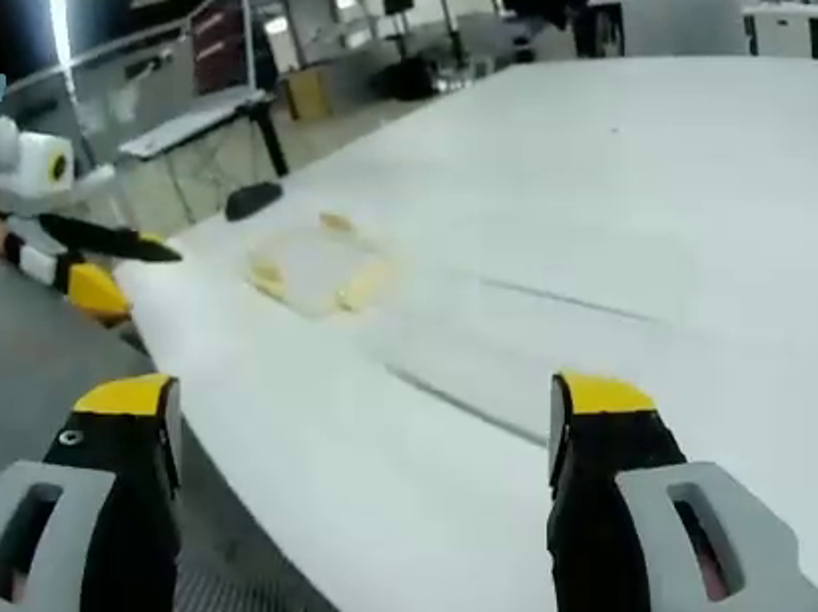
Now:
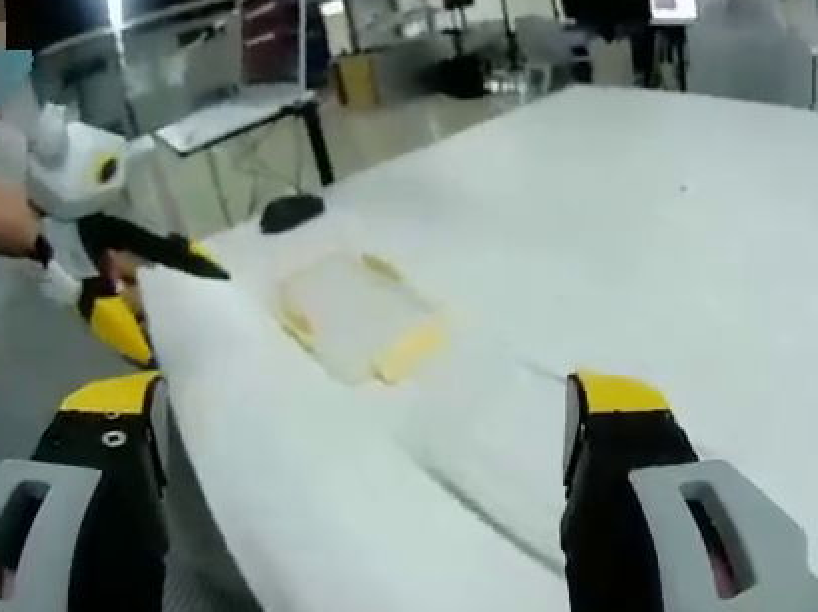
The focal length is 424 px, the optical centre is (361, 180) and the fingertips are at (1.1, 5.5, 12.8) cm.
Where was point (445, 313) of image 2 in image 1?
[402, 253]
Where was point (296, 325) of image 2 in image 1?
[265, 279]
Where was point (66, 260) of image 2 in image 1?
[36, 243]
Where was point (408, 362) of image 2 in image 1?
[371, 293]
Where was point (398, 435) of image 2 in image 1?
[364, 349]
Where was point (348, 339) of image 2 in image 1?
[313, 284]
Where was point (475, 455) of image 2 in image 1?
[440, 358]
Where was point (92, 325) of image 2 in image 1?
[71, 296]
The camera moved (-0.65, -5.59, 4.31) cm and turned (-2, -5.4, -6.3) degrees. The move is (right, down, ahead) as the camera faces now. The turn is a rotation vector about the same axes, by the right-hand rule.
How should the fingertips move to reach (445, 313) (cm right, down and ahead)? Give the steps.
In image 1: (402, 253)
Lens distortion: too large to triangulate
Estimated depth ≈ 34.9 cm
Right of the camera ≈ 7.3 cm
Down from the camera ≈ 11.5 cm
From the fingertips = (right, down, depth) - fingertips = (7.3, 11.5, 34.9) - (1.1, 5.5, 12.8) = (6.2, 6.0, 22.1) cm
Is that point where the fingertips would close? no
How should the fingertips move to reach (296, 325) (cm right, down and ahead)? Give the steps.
In image 1: (265, 279)
Lens distortion: small
Corrected for the turn = (265, 279) rotated by (2, 5.4, 6.3) degrees = (298, 253)
Shift in y = 253 - 325 = -72 px
Pixels from centre = 253 - 180 = 73 px
Depth = (focal length × move down - pixels from centre × move ahead) / shift = (424 × (-5.59) - 73 × 4.31) / (-72) = (-2370.16 - 314.63) / (-72) = -2684.79 / (-72) = 37.3 cm
Right of the camera ≈ -6.0 cm
Down from the camera ≈ 13.4 cm
From the fingertips = (right, down, depth) - fingertips = (-6.0, 13.4, 37.3) - (1.1, 5.5, 12.8) = (-7.1, 7.9, 24.5) cm
Is that point where the fingertips would close? no
